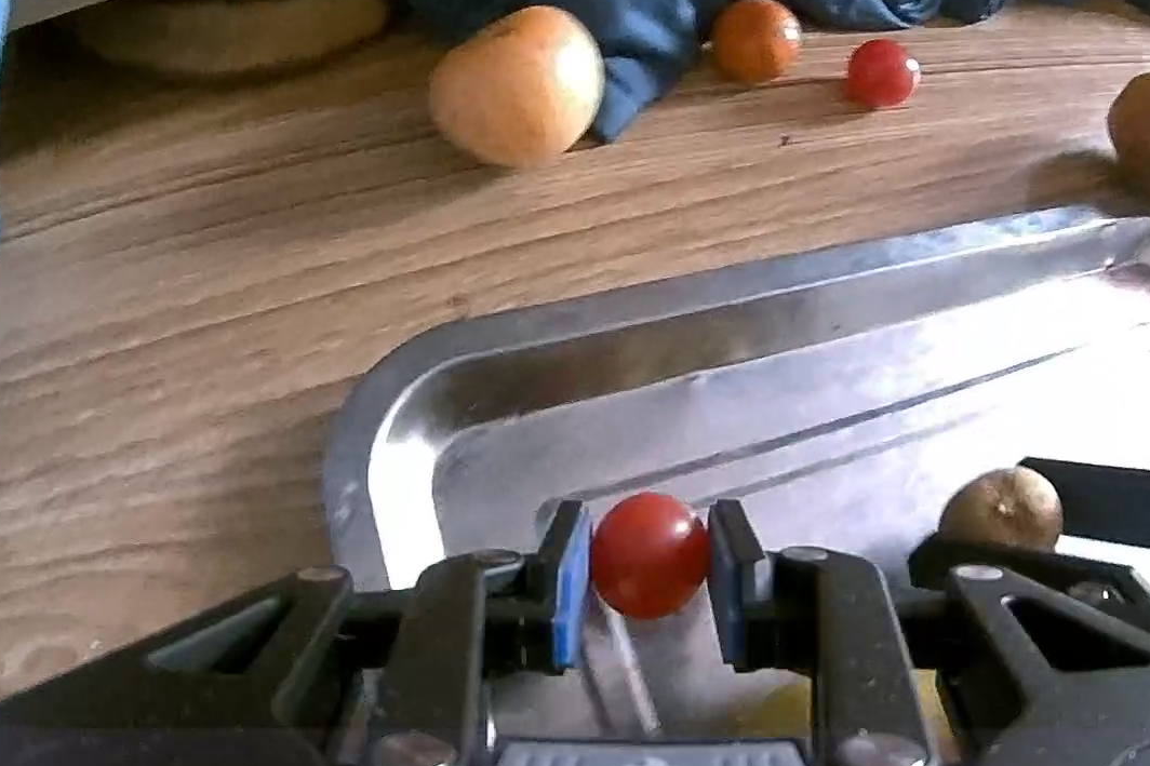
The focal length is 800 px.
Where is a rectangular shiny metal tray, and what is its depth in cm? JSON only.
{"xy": [748, 335], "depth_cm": 20.1}
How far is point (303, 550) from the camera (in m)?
0.162
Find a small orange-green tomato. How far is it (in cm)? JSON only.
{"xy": [756, 39], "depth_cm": 24.6}
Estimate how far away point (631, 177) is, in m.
0.232
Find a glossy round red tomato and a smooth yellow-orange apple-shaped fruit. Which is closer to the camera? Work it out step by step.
Glossy round red tomato: at (650, 550), depth ≈ 13.9 cm
Smooth yellow-orange apple-shaped fruit: at (516, 88), depth ≈ 19.8 cm
Compare the depths: 13.9 < 19.8
Closer: glossy round red tomato
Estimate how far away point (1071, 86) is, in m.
0.300
